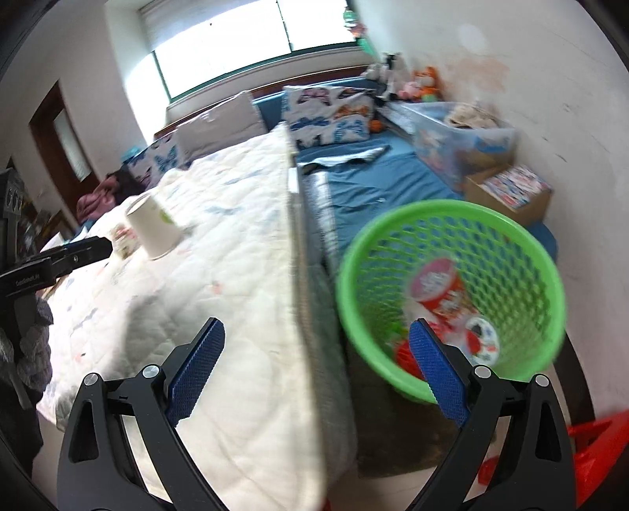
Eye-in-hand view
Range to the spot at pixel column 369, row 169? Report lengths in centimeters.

About 97.1cm.

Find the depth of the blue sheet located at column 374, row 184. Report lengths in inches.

34.5in.

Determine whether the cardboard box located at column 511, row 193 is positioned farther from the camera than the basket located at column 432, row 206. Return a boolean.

True

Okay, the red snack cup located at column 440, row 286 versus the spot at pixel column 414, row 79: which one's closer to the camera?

The red snack cup located at column 440, row 286, it seems.

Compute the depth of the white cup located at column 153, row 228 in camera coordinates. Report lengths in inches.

Its depth is about 11.2in.

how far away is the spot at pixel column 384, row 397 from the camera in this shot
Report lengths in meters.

I'd estimate 0.352m.

